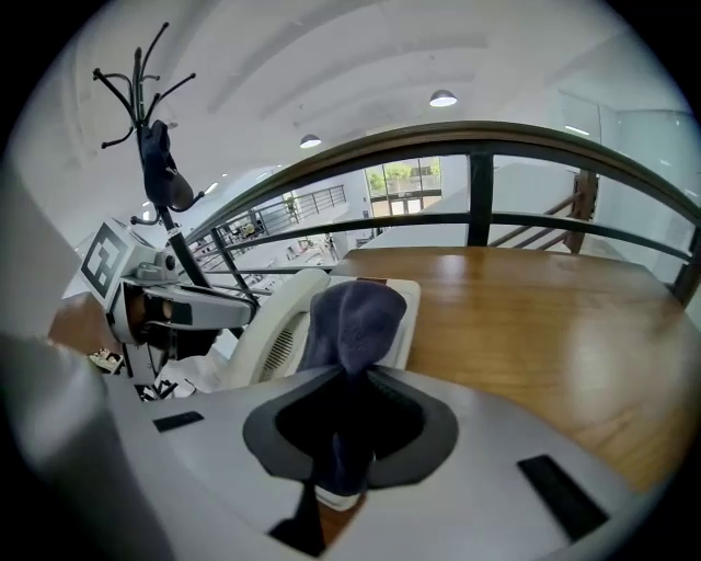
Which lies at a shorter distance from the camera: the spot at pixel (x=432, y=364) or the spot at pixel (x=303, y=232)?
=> spot at pixel (x=432, y=364)
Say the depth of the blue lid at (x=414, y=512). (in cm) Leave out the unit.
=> Not in frame
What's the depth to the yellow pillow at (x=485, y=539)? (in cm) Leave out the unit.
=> Not in view
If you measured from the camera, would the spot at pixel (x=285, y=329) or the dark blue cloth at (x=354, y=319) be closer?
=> dark blue cloth at (x=354, y=319)
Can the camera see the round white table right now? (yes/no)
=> No
